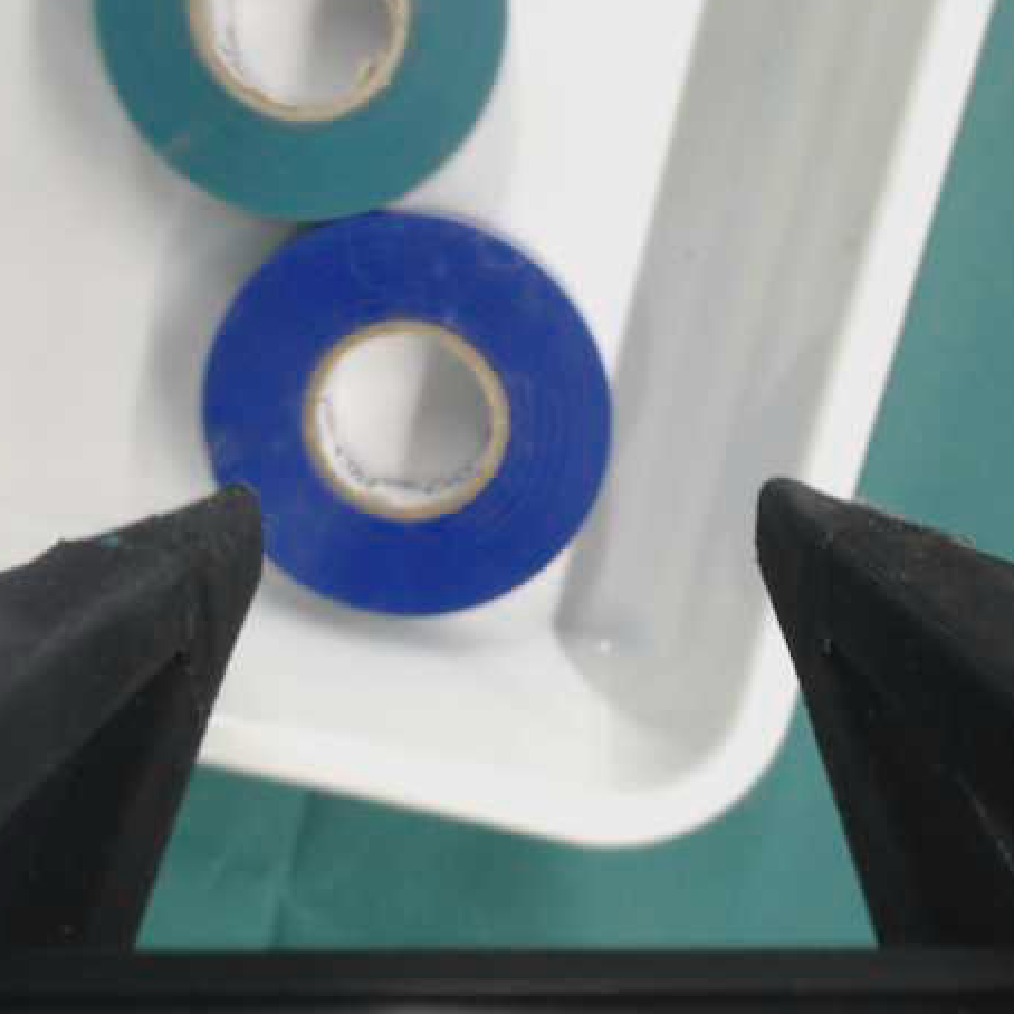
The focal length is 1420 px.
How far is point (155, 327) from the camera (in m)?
0.276
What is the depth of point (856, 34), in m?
0.245
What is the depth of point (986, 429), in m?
0.278
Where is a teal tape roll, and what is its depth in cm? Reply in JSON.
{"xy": [291, 164], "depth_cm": 24.8}
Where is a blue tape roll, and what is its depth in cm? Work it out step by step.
Location: (360, 275)
Opposite edges: (295, 240), (520, 581)
Size in pixels = √((520 − 295)² + (581 − 240)²) = 409 px
True size ≈ 7.4 cm
Depth = focal length × true size ÷ size in pixels = 1420 × 7.4 ÷ 409 = 25.7 cm
